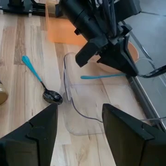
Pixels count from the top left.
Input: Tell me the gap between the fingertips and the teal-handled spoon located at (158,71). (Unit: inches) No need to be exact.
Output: 9 inches, roughly.
